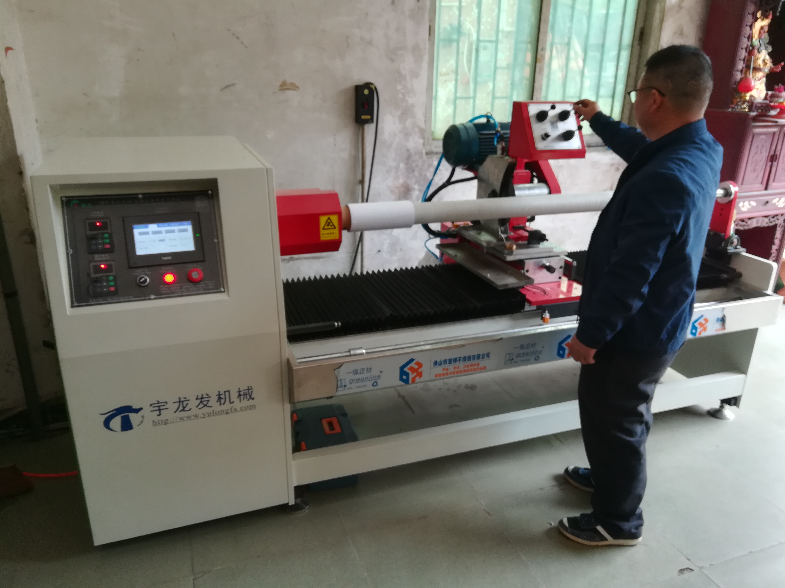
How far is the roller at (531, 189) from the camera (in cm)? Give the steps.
Endpoints: (514, 190), (549, 188)
Physical span ~ 14.2 cm
Span in the image = sqrt((549 - 514)**2 + (190 - 188)**2) = 35 px
Focal length ~ 590 px
Depth = focal length * physical span / span in the image = 590 * 14.2 / 35 = 239.4 cm
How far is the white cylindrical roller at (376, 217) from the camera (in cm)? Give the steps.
Endpoints: (349, 217), (415, 212)
Physical span ~ 23.2 cm
Span in the image = sqrt((415 - 349)**2 + (217 - 212)**2) = 66 px
Depth = focal length * physical span / span in the image = 590 * 23.2 / 66 = 207.4 cm
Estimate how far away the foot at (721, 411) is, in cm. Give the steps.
Endpoints: (707, 413), (734, 413)
Physical span ~ 12.4 cm
Span in the image = 734 - 707 = 27 px
Depth = focal length * physical span / span in the image = 590 * 12.4 / 27 = 271.0 cm
